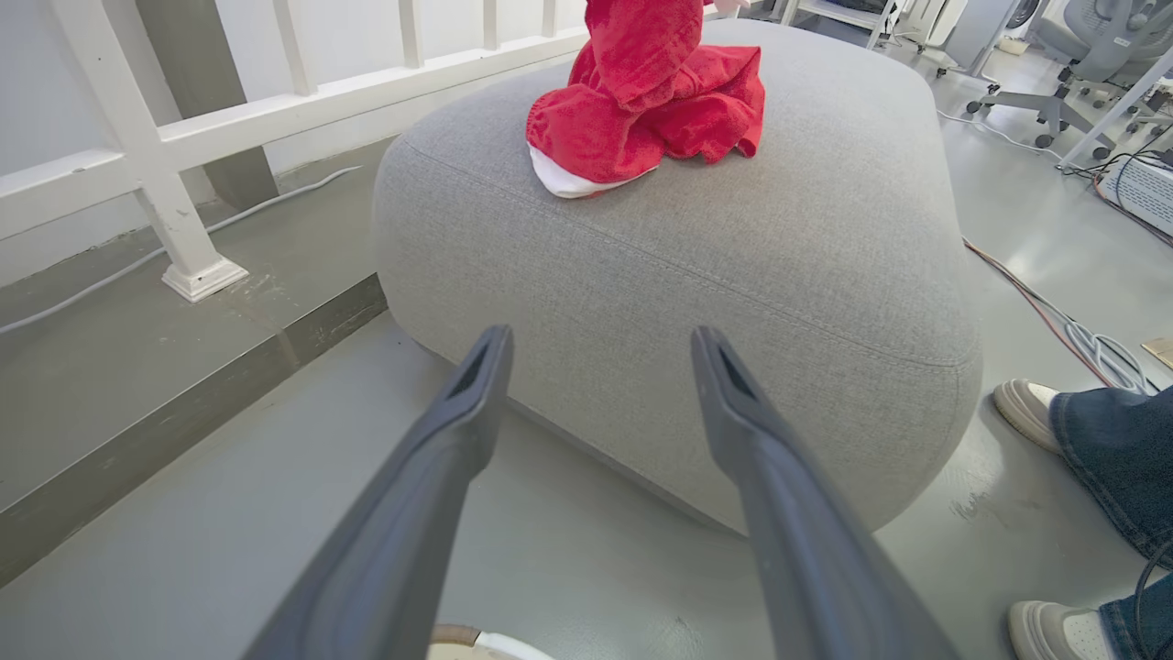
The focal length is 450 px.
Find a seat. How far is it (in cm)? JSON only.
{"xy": [733, 265], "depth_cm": 31.4}
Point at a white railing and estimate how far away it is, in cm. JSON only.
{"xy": [137, 156], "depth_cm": 43.9}
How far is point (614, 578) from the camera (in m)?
0.45
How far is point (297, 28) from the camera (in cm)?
52.5
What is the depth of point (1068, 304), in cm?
101.1
